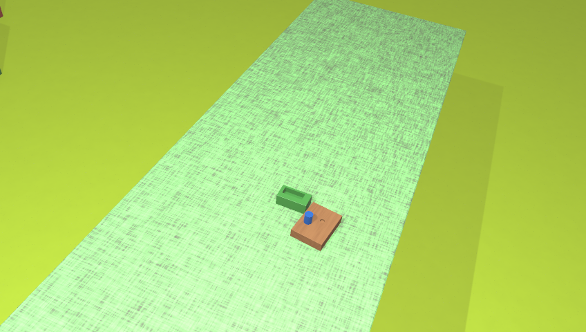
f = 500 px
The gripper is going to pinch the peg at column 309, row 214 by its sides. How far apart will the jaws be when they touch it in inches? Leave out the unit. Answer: 0.7
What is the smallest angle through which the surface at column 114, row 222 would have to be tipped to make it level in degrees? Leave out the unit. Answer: 0
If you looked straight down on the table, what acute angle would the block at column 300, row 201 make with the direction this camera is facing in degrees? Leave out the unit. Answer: 72
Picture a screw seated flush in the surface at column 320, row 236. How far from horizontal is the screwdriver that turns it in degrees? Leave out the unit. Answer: 90
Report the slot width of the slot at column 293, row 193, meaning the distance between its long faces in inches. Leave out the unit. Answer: 0.7
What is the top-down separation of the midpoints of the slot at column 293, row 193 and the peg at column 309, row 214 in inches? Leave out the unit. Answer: 3.0
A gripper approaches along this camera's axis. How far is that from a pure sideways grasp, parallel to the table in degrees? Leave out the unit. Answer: 42
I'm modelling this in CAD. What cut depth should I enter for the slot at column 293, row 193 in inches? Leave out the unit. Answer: 0.5
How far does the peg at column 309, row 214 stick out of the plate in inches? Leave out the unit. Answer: 0.8
